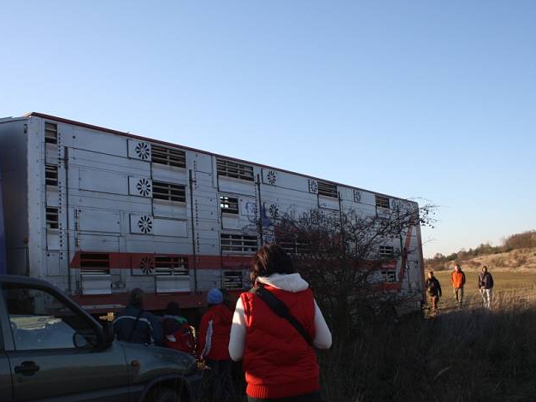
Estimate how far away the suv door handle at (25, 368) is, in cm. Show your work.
Edges: (14, 368), (39, 368)
Actual size ≈ 17.7 cm
Size in pixels = 39 - 14 = 25 px
Focal length ≈ 570 px
Distance = focal length · actual size / size in pixels = 570 · 17.7 / 25 = 403.6 cm
